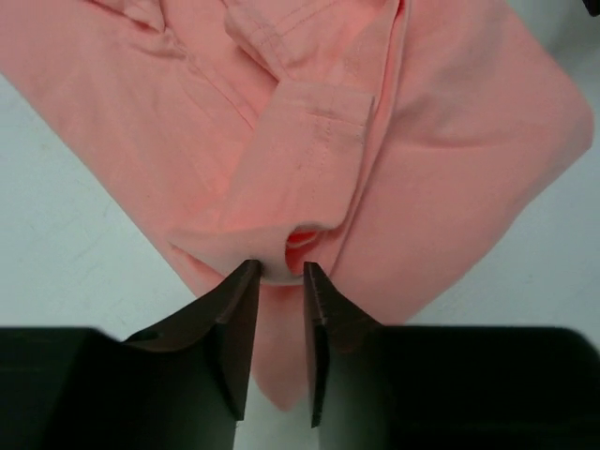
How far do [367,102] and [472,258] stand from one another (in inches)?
4.27

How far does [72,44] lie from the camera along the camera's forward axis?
0.21m

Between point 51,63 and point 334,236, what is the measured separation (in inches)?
7.59

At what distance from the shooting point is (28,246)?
0.21m

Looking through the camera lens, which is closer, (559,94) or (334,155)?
(334,155)

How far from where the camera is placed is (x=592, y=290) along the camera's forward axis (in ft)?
0.67

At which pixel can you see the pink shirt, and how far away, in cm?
(450, 169), 20.3 cm

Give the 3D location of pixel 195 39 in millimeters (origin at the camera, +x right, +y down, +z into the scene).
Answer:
(-56, -109, 211)

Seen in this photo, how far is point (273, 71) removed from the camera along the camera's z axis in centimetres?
19.0

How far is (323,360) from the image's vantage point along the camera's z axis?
0.186 feet

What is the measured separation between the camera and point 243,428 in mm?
204

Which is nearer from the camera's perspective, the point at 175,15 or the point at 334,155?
the point at 334,155

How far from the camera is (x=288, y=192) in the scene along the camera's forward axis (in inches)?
6.71

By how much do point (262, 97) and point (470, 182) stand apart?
126 millimetres

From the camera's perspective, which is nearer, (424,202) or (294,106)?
(294,106)

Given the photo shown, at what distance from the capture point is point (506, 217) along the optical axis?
20.4 centimetres

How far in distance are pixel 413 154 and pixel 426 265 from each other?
6.1 cm

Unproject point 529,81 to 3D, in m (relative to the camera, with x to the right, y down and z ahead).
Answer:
(0.134, -0.083, 0.206)
